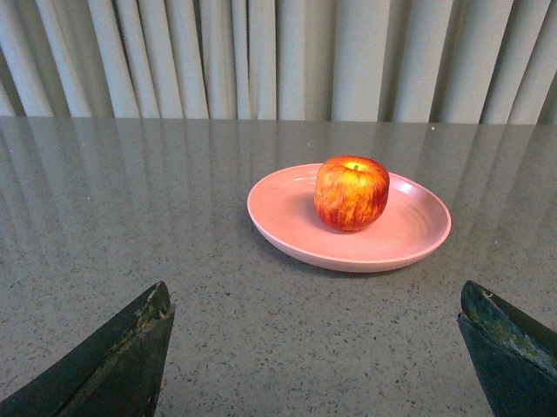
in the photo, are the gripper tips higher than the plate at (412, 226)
no
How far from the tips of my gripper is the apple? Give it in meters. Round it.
~0.21 meters
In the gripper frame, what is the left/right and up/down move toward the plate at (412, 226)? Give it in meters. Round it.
0.12 meters right, 0.11 meters down
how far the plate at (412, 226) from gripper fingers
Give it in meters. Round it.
~0.27 meters
